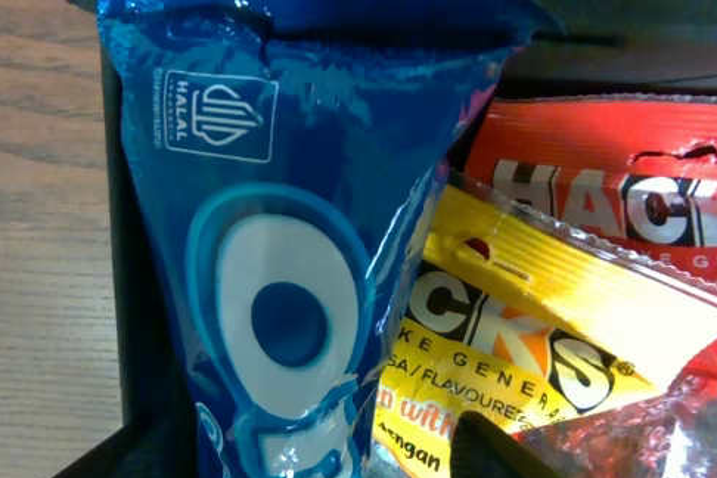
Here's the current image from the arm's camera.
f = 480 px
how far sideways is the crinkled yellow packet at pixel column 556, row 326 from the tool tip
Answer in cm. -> right by 5.5
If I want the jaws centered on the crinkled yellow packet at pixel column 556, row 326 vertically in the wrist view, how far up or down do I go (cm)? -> up by 1.5
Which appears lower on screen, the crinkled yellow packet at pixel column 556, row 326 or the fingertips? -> the fingertips
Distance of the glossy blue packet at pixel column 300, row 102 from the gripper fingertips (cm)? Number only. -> 6.6
